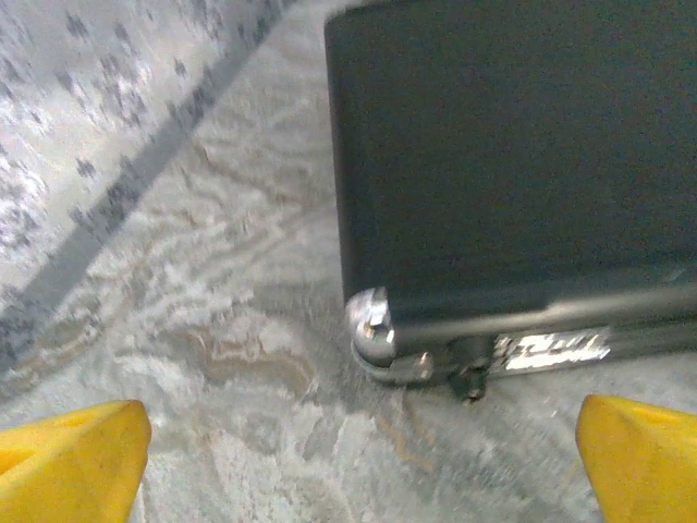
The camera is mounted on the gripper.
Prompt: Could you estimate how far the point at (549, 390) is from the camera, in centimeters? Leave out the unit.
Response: 16.8

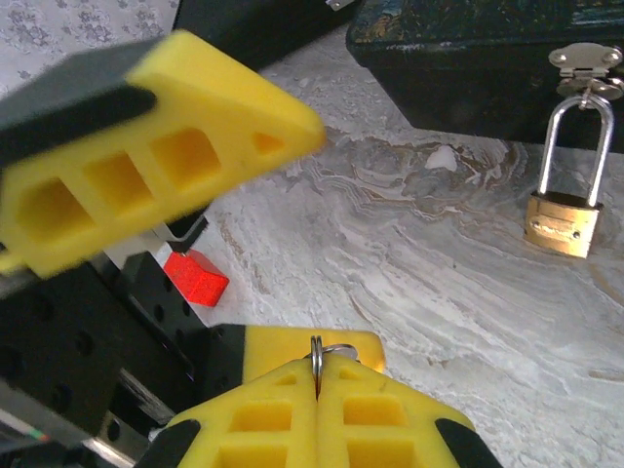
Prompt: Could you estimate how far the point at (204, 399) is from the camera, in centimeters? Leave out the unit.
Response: 15.0

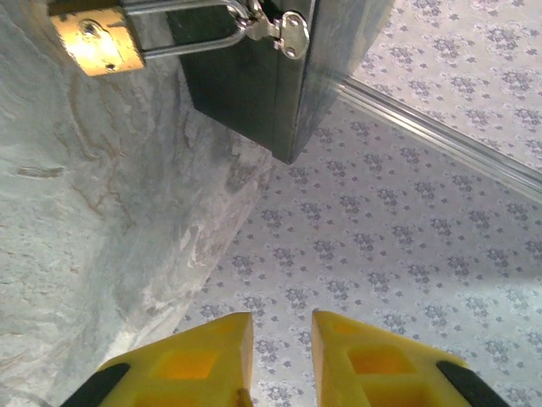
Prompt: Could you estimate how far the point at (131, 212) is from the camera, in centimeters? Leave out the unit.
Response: 25.0

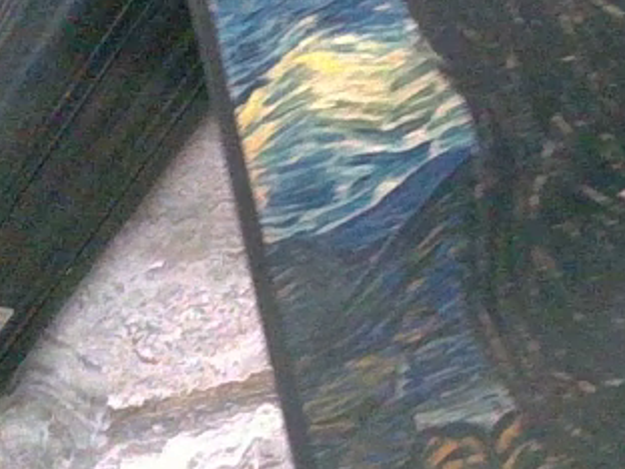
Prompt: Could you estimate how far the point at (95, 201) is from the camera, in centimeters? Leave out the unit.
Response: 25.2

